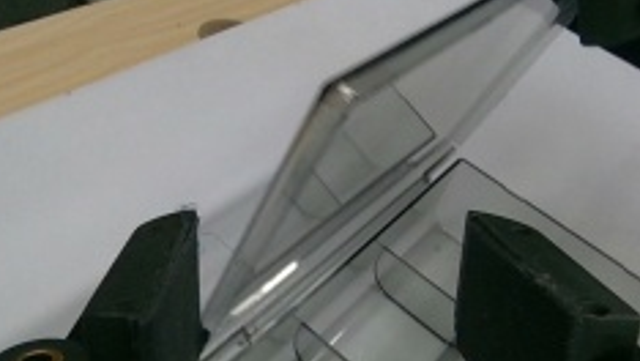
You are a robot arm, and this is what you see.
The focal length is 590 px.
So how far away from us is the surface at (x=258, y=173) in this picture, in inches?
12.4 inches
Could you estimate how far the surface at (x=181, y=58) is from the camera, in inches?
14.6 inches
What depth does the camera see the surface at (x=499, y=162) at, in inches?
14.9 inches
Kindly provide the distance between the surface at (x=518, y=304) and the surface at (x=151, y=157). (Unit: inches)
10.0 inches
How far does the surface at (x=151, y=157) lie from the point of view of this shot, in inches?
12.0 inches
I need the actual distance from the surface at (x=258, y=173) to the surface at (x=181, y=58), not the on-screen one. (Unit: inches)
4.2 inches
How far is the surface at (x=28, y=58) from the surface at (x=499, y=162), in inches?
12.0 inches
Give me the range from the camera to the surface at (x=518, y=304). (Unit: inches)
3.2 inches
